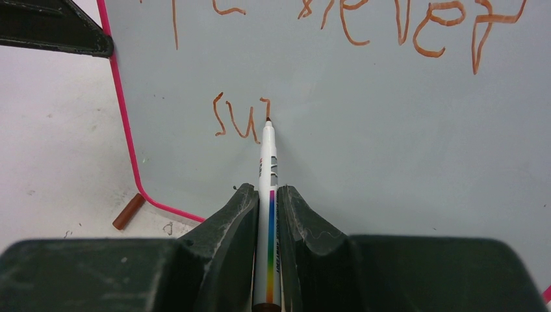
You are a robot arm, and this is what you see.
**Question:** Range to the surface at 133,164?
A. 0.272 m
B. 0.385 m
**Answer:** A

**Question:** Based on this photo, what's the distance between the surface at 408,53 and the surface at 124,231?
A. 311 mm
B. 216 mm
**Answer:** A

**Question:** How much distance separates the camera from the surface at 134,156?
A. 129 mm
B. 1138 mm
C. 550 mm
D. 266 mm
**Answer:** D

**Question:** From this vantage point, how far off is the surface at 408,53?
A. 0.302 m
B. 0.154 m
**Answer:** B

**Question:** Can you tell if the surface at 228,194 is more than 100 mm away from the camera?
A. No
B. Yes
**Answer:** B

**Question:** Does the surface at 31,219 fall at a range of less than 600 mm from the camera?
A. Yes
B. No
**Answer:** A

